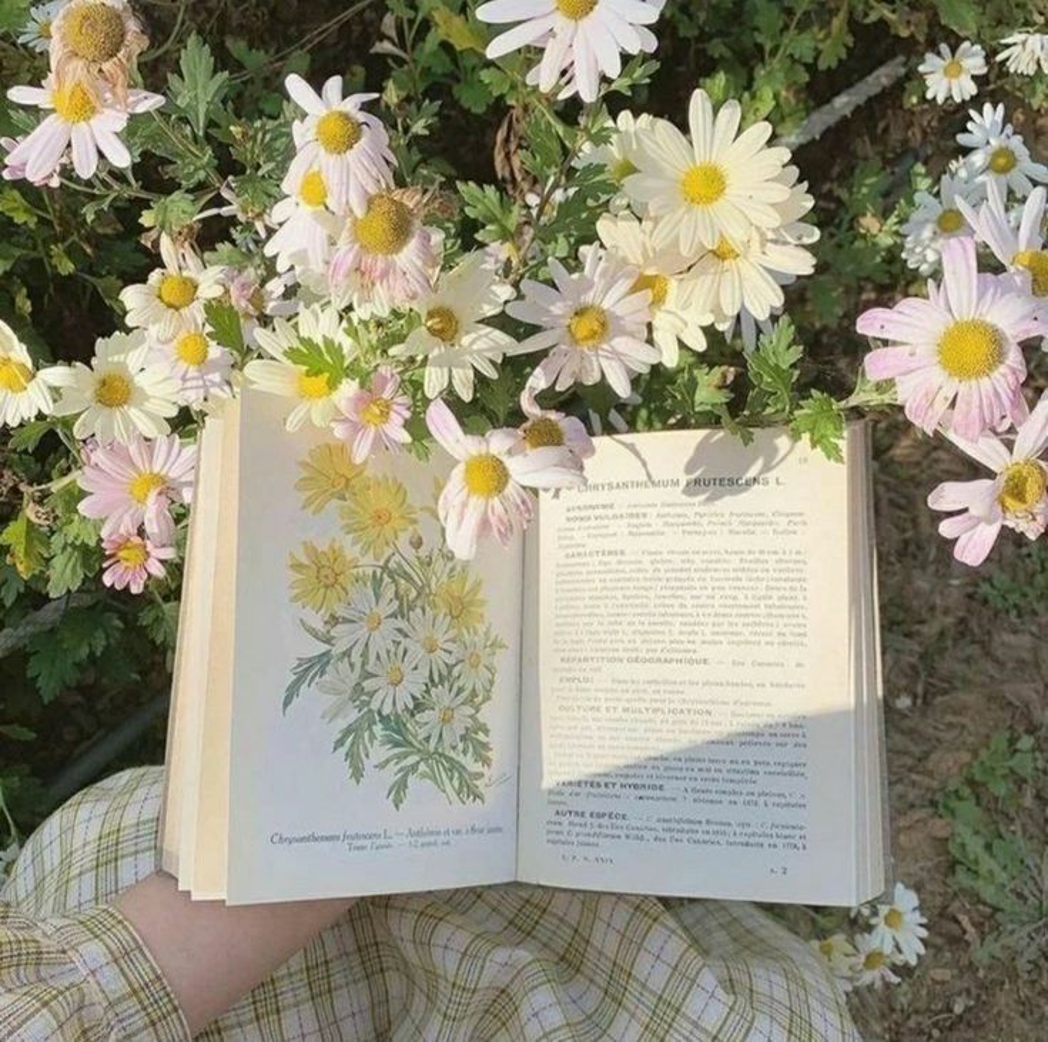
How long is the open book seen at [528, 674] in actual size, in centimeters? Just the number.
25.0
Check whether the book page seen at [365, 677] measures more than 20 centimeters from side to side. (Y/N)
N
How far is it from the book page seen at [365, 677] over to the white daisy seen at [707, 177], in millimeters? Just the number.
210
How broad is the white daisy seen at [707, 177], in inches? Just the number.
2.1
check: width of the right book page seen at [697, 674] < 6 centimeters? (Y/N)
N
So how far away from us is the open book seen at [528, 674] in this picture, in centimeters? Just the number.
73.0
